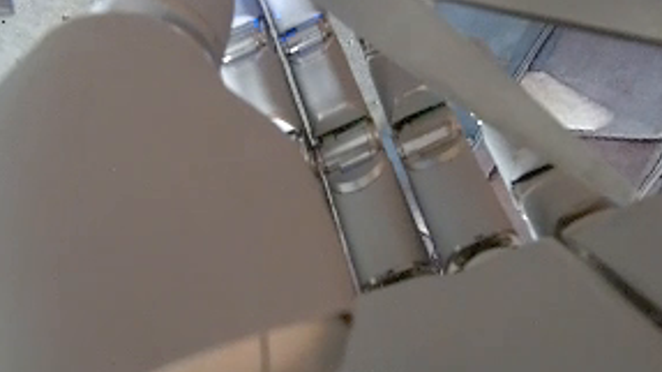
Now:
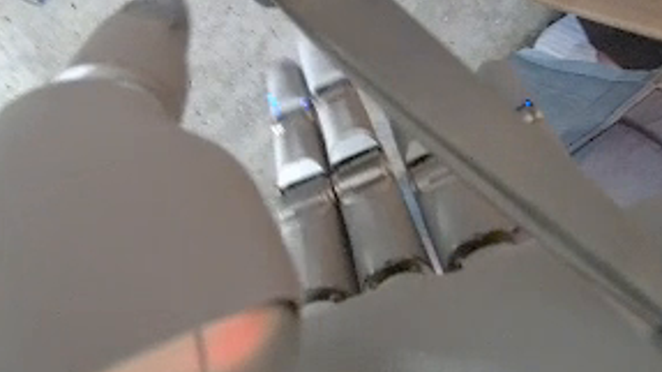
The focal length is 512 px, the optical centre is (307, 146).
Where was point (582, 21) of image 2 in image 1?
out of view
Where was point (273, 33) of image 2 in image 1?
hidden
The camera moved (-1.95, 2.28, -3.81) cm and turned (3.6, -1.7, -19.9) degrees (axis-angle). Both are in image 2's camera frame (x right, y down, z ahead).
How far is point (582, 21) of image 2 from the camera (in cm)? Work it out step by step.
In image 1: out of view, so can't triangulate
Depth ~ 74.7 cm
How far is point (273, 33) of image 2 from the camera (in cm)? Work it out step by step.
In image 1: hidden, so can't triangulate
Depth ~ 74.4 cm
